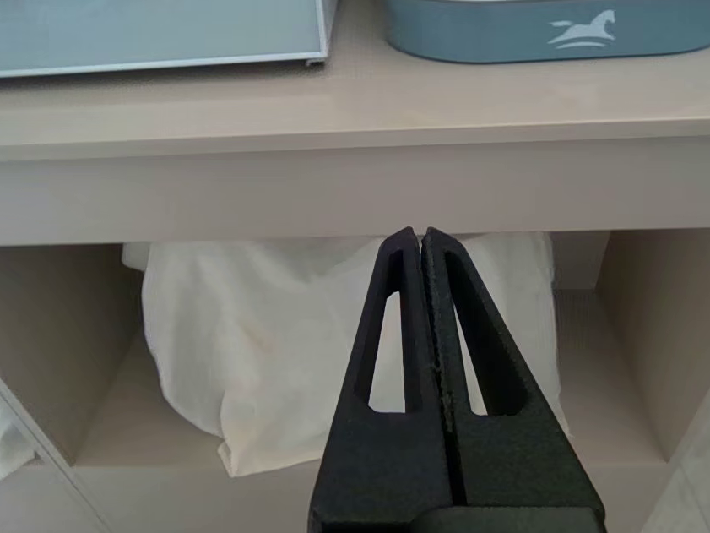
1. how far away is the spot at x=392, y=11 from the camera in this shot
Roughly 51 centimeters from the viewpoint.
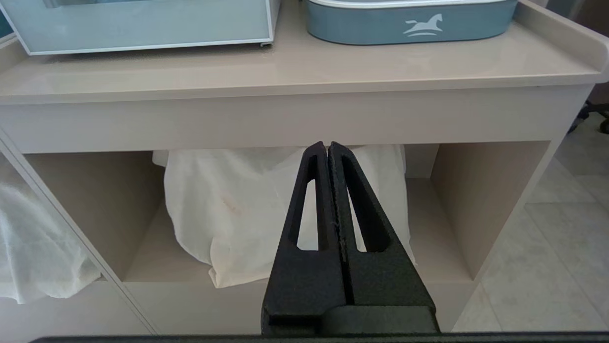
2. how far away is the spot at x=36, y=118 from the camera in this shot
Roughly 45 centimeters from the viewpoint.
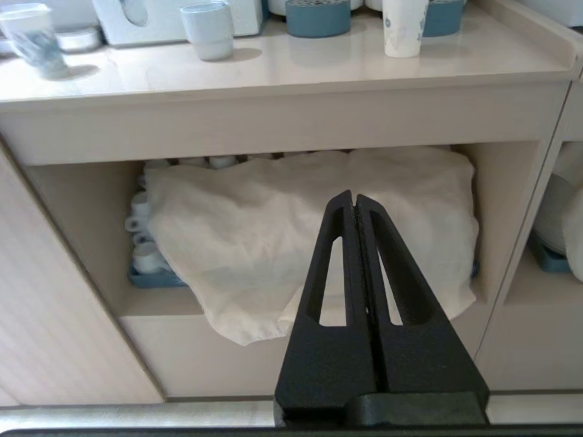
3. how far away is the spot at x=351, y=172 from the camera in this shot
Roughly 87 centimeters from the viewpoint.
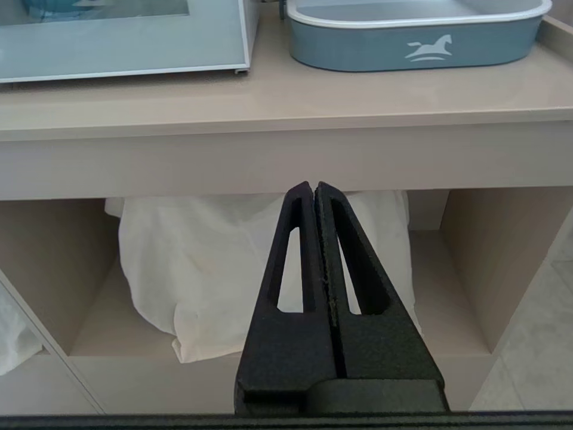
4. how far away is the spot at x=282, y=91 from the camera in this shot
Roughly 46 centimeters from the viewpoint.
